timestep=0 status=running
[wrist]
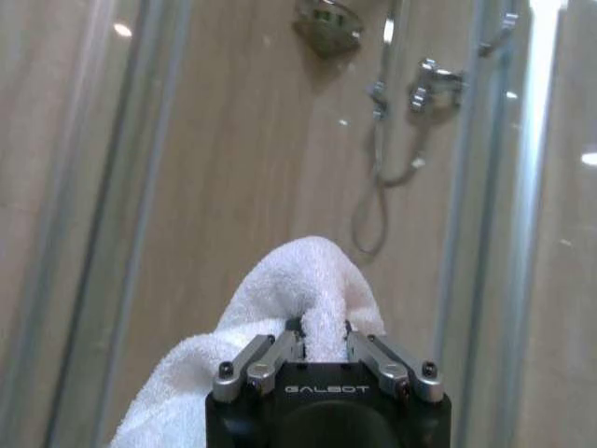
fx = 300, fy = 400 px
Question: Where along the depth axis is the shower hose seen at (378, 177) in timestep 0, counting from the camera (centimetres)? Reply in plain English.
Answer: That's 116.7 cm.

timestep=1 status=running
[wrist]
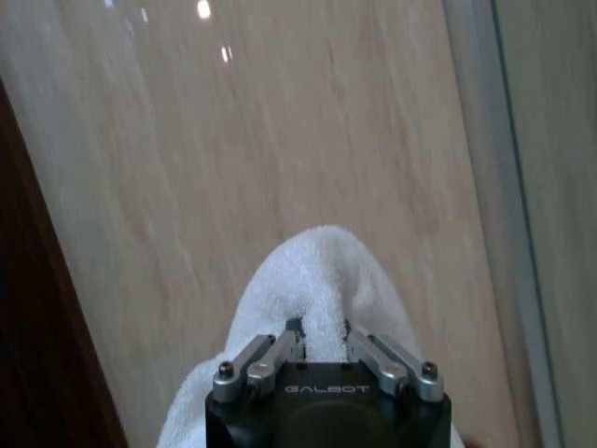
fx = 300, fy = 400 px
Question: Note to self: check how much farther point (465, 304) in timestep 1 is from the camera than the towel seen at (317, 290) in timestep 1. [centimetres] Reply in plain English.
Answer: Estimated 19.0 cm.

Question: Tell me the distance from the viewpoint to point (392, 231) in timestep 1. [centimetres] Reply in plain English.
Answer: Looks like 38.3 cm.

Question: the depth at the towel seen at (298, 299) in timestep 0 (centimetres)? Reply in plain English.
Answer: I'd say 21.9 cm.

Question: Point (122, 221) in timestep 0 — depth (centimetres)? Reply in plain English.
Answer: Roughly 88.4 cm from the viewpoint.

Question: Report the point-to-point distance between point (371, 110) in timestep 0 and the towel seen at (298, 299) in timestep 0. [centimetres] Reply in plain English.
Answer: They're about 113.1 cm apart.

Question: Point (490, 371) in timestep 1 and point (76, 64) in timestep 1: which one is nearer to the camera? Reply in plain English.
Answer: Point (76, 64) in timestep 1 is in front.

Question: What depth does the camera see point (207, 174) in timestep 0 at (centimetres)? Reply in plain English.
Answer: About 107.1 cm.

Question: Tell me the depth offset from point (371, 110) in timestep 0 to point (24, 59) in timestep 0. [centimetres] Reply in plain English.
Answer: Something like -52.2 cm.

